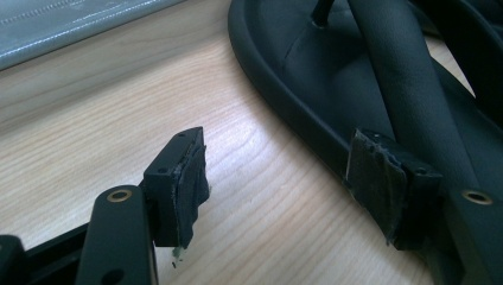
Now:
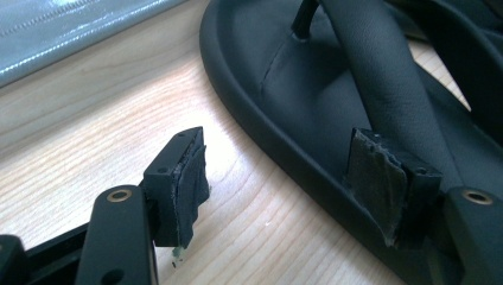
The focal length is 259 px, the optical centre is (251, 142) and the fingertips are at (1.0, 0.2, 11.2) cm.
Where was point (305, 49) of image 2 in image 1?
[323, 35]
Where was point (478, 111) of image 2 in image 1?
[485, 101]
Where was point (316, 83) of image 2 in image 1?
[332, 65]
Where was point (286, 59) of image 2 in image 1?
[305, 43]
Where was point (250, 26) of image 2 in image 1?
[274, 12]
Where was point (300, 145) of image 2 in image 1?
[317, 114]
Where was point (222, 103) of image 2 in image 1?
[246, 77]
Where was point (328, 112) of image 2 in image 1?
[344, 91]
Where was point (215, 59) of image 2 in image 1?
[242, 37]
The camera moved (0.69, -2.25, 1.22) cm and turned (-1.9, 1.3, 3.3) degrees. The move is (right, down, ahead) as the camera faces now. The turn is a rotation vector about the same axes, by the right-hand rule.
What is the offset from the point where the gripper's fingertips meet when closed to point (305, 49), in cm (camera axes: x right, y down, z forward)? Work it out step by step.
In image 1: (323, 35)
Lens distortion: small
Without the rotation = (323, 35) rotated by (1.9, -1.3, -3.3) degrees = (311, 22)
Shift in y = 22 − 49 = -27 px
Pixels from centre = 22 − 142 = -120 px
Depth = (focal length × move down − pixels from centre × move ahead) ÷ shift = (259 × (-2.25) − (-120) × 1.22) ÷ (-27) = (-582.75 − (-146.4)) ÷ (-27) = -436.35 ÷ (-27) = 16.2 cm
Right of the camera = (x − centre x) × depth ÷ focal length = (305 − 251) × 16.2 ÷ 259 = 3.4 cm
Down from the camera = (y − centre y) × depth ÷ focal length = (49 − 142) × 16.2 ÷ 259 = -5.8 cm
From the fingertips = (right, down, depth) − fingertips = (3.4, -5.8, 16.2) − (1.0, 0.2, 11.2) = (2.4, -6.0, 5.0) cm
Would closing now pinch that exact spot? no
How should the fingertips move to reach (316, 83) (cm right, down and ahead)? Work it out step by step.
In image 1: (332, 65)
Lens distortion: small
Without the rotation = (332, 65) rotated by (1.9, -1.3, -3.3) degrees = (322, 52)
Shift in y = 52 − 83 = -31 px
Pixels from centre = 52 − 142 = -90 px
Depth = (focal length × move down − pixels from centre × move ahead) ÷ shift = (259 × (-2.25) − (-90) × 1.22) ÷ (-31) = (-582.75 − (-109.8)) ÷ (-31) = -472.95 ÷ (-31) = 15.3 cm
Right of the camera = (x − centre x) × depth ÷ focal length = (316 − 251) × 15.3 ÷ 259 = 3.8 cm
Down from the camera = (y − centre y) × depth ÷ focal length = (83 − 142) × 15.3 ÷ 259 = -3.5 cm
From the fingertips = (right, down, depth) − fingertips = (3.8, -3.5, 15.3) − (1.0, 0.2, 11.2) = (2.8, -3.7, 4.1) cm
Would closing now pinch that exact spot? no
